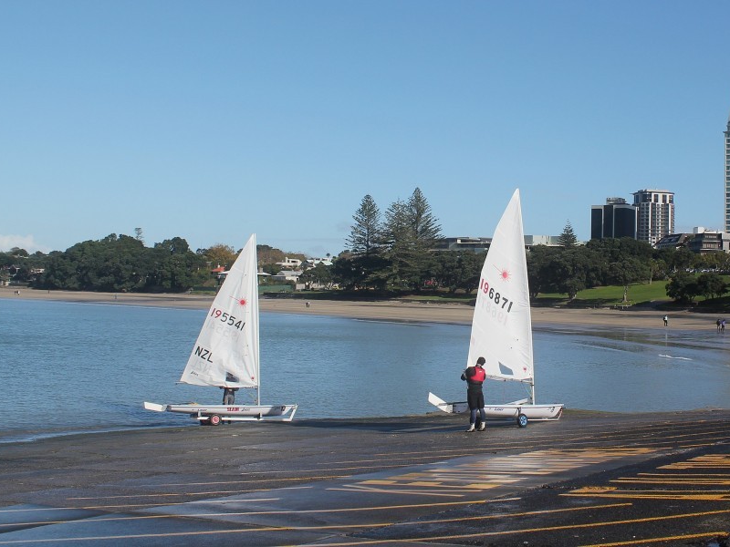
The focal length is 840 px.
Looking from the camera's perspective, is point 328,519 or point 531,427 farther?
point 531,427

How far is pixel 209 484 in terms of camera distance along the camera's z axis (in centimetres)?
1307

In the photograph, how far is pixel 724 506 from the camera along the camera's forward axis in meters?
9.70

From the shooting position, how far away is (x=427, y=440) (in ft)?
59.7

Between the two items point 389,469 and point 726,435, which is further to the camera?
point 726,435

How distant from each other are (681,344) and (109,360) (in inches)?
1542

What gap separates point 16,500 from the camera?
40.6 ft

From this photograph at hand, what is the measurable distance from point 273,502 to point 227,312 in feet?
51.3

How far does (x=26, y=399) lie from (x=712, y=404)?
2542cm

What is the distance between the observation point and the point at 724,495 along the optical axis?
1034 centimetres

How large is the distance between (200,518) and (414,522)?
2693 mm

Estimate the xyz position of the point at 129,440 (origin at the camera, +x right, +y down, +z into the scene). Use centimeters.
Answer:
(-574, 408, 2069)

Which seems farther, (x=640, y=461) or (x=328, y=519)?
(x=640, y=461)

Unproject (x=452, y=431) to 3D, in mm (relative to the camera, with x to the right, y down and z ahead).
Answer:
(2077, 3769, 19920)

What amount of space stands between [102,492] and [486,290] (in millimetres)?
11851

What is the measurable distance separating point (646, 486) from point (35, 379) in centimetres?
3268

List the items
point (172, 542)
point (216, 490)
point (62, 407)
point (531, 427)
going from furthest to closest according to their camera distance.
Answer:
point (62, 407) → point (531, 427) → point (216, 490) → point (172, 542)

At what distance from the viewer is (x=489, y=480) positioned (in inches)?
481

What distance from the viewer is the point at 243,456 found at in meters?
16.9

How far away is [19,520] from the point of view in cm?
1077

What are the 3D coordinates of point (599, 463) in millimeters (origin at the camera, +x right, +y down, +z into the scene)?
(3801, 3090, 13497)

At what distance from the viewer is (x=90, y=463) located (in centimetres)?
1642

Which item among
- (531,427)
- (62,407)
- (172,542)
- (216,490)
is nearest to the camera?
(172,542)
